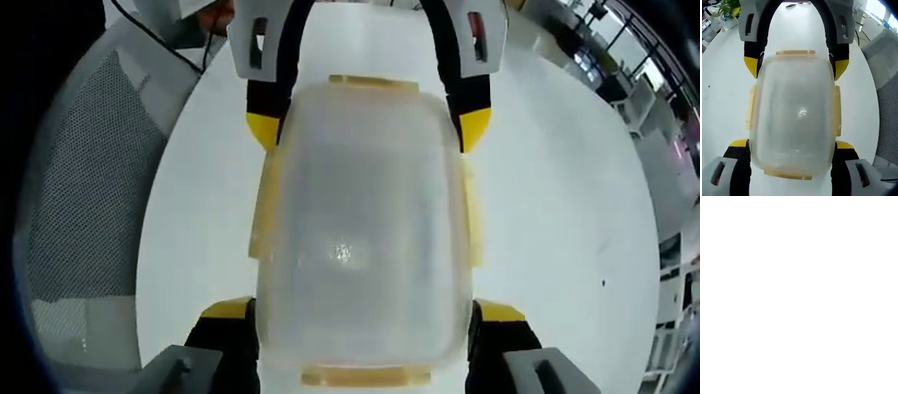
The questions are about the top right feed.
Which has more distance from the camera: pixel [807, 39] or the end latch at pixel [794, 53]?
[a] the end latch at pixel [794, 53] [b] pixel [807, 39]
b
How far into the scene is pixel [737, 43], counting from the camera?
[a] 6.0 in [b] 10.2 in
b
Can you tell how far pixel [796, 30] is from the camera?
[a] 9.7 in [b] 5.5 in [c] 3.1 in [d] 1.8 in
a
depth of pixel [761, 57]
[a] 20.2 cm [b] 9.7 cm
b
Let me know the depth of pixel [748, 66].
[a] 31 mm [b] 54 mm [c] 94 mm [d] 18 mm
c
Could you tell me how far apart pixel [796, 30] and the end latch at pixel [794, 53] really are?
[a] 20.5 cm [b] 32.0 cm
a
